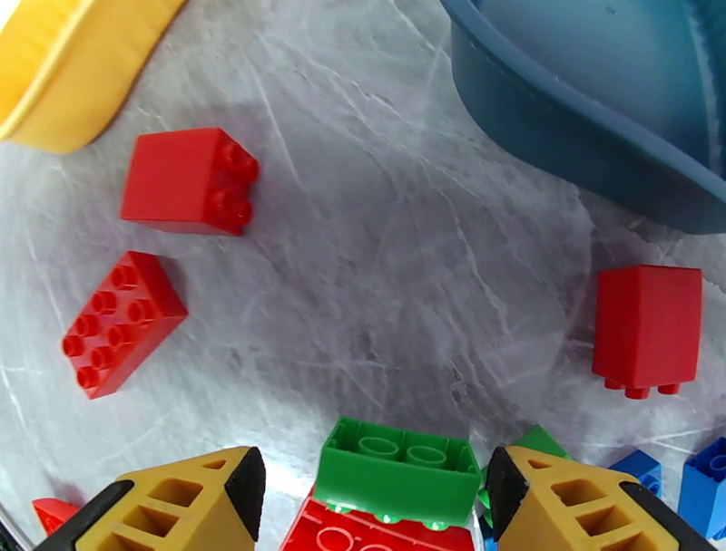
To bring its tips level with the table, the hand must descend 4.1 cm.
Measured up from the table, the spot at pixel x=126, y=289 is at 2.0 cm.
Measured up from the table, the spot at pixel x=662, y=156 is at 6.4 cm.
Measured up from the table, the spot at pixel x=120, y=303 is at 1.8 cm.
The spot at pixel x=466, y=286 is 0.0 cm above the table.
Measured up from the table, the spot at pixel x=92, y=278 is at 0.0 cm.
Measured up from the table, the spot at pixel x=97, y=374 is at 1.8 cm.
